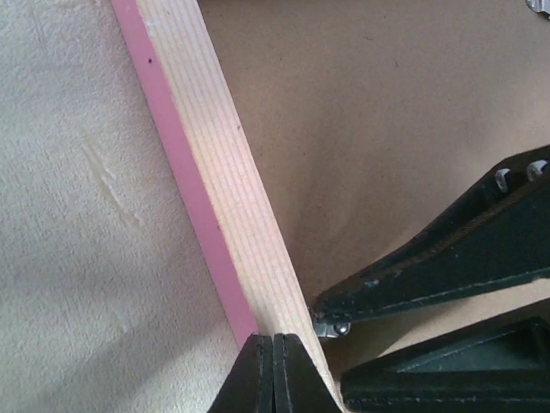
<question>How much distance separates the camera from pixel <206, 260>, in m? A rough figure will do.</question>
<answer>~0.11 m</answer>
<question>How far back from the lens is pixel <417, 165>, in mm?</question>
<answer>~145 mm</answer>
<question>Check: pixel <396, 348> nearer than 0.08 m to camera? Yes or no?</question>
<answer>no</answer>
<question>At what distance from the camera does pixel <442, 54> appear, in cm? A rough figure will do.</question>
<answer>~16 cm</answer>
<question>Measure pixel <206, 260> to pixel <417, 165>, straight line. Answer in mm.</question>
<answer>~85 mm</answer>
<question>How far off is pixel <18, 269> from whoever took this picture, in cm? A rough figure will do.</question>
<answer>~9 cm</answer>
